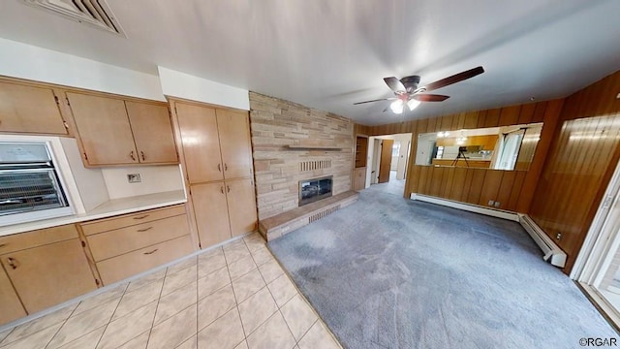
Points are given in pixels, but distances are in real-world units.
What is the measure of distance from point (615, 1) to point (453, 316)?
255 centimetres

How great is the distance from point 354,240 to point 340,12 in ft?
9.03

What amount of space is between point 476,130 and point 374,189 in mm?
2901

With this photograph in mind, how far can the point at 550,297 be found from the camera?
63.7 inches

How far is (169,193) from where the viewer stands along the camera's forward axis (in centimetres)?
234

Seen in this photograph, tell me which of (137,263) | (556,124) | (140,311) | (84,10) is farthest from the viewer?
(556,124)

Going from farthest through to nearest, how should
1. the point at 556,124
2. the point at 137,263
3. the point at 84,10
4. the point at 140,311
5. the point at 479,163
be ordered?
1. the point at 479,163
2. the point at 556,124
3. the point at 137,263
4. the point at 140,311
5. the point at 84,10

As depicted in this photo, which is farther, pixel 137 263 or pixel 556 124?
pixel 556 124

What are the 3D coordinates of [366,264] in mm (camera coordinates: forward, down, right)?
(2096, 1207, 763)

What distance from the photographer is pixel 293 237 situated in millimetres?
2713

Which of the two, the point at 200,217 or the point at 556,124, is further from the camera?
the point at 556,124

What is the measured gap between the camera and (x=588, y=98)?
7.09ft

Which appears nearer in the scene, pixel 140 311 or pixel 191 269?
pixel 140 311

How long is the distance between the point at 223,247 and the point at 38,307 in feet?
5.08

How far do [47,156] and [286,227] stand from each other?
106 inches

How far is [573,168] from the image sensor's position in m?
2.18

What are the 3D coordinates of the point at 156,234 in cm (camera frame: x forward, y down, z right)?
(197, 76, -195)

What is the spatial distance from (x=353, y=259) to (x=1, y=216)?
3456 mm

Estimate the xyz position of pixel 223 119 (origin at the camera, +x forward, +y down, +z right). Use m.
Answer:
(2.30, -0.81, -1.28)

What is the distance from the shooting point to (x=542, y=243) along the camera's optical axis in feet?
7.59

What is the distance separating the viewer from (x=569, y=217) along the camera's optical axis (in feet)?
6.77

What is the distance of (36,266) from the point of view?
1.42 meters

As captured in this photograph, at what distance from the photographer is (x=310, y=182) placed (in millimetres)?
3576
